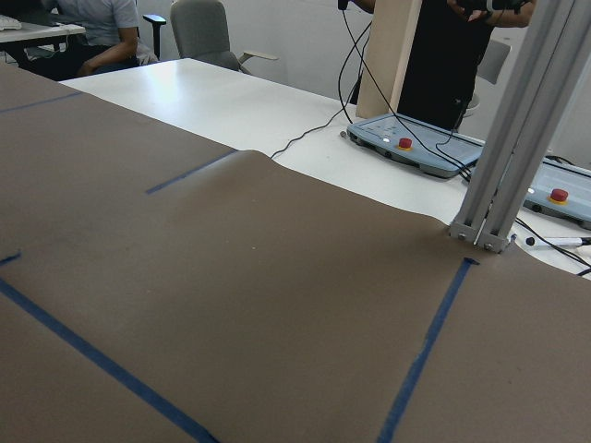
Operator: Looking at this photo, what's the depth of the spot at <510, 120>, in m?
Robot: Around 0.452 meters.
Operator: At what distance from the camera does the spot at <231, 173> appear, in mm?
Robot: That's 654 millimeters.
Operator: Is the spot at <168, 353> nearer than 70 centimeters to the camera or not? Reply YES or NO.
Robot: YES
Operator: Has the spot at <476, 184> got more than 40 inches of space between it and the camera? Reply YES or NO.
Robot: NO
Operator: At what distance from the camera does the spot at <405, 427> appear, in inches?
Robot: Close to 12.9 inches.
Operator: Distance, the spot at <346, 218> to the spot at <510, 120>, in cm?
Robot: Looks like 22.5 centimeters.
